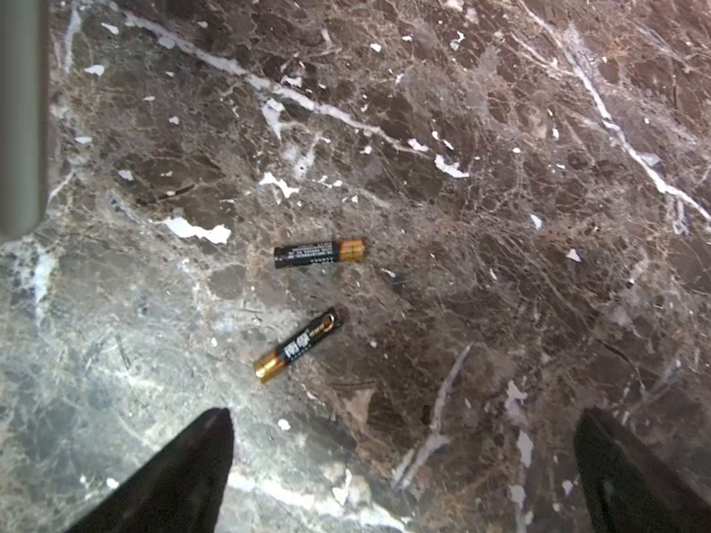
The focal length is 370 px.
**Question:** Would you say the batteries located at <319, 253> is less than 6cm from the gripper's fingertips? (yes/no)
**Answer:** No.

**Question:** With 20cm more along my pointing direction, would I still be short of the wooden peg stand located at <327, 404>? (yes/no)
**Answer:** The camera can't see the wooden peg stand from here.

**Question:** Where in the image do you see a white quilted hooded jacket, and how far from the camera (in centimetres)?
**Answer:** I can't find the white quilted hooded jacket in this picture.

